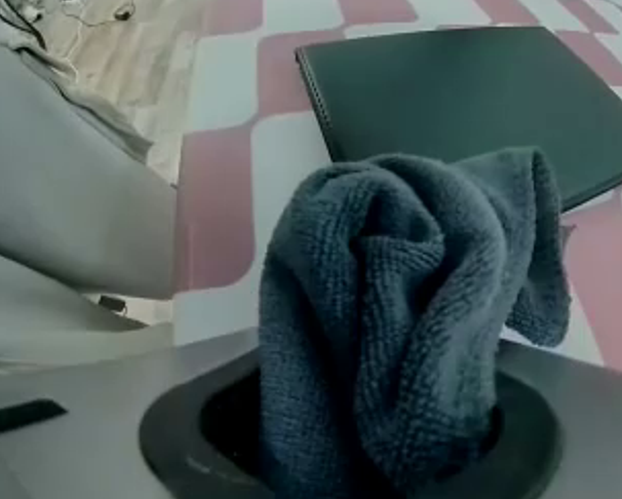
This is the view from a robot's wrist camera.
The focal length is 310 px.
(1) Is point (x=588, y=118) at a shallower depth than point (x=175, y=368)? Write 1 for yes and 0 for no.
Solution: 0
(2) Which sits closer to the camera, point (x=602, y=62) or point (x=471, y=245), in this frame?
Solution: point (x=471, y=245)
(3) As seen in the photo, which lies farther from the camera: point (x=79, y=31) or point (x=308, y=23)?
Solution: point (x=79, y=31)
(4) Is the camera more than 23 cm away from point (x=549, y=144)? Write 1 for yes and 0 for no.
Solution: 0
